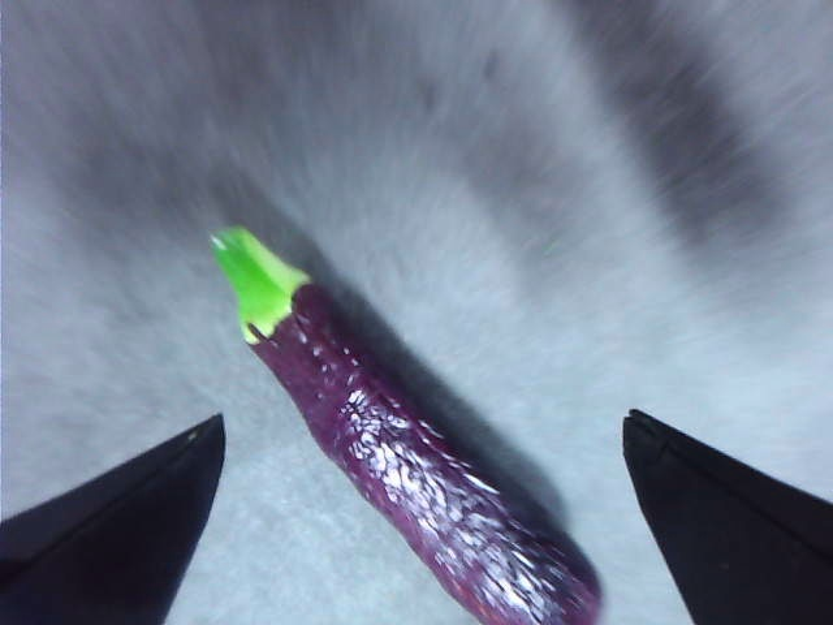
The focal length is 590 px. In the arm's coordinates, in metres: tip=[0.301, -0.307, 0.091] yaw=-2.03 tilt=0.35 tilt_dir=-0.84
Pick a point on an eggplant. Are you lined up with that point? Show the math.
Eggplant: at (487, 546)
Spot straight below the gripper: (401, 388)
Gap right in the image ≈ 0.026 m
Gap up in the image ≈ -0.050 m
Image right, in the arm's axes = (cos(yaw), sin(yaw)) = (cos(-2.03), sin(-2.03)) = (-0.443, -0.896)
Image up, in the arm's axes = (-sin(yaw), cos(yaw)) = (0.896, -0.443)
Move = gap right * image right + gap up * image up = 0.026 * (-0.443, -0.896) + (-0.050) * (0.896, -0.443) = (-0.056, -0.001) m
New position = tip + move = (0.301, -0.307) + (-0.056, -0.001) = (0.245, -0.308) m
Length of the move = sqrt((-0.056)^2 + (-0.001)^2) = 0.056 m
Lined up (within 0.02 m)? 0.056 >= 0.02, so no
